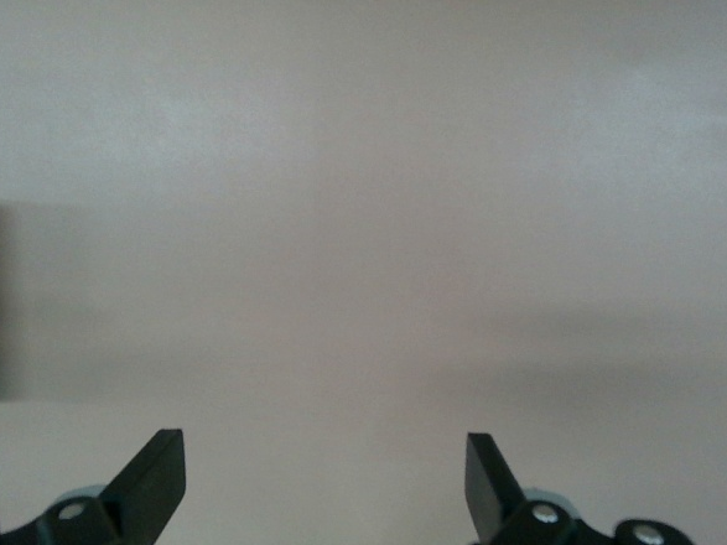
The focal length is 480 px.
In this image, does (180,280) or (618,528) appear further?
(180,280)

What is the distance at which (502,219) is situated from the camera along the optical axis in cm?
55.9

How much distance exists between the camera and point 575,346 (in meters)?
0.580

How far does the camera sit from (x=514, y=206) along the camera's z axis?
556mm

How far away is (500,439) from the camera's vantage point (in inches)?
23.64

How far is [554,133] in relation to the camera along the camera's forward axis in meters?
0.542

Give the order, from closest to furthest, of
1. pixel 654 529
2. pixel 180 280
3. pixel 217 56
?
pixel 654 529 < pixel 217 56 < pixel 180 280

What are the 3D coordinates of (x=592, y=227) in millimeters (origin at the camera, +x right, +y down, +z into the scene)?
(267, -53, 557)

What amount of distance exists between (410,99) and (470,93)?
0.220ft

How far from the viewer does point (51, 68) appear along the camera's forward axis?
0.544m

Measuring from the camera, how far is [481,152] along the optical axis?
0.547m

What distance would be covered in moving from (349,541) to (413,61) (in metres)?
0.603

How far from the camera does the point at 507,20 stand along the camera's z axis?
1.720ft

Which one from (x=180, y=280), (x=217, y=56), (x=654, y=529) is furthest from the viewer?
(x=180, y=280)

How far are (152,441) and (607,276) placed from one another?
0.553 metres

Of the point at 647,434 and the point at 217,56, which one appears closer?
the point at 217,56

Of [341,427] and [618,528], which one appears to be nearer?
[618,528]

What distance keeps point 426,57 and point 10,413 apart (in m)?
0.678

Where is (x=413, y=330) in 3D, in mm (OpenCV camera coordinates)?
(60, 70, 582)

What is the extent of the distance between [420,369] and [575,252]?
0.231m

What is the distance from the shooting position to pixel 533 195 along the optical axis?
55.3cm

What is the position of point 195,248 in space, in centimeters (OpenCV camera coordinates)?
(-20.2, -2.9, 57.3)

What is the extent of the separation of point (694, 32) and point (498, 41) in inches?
8.43
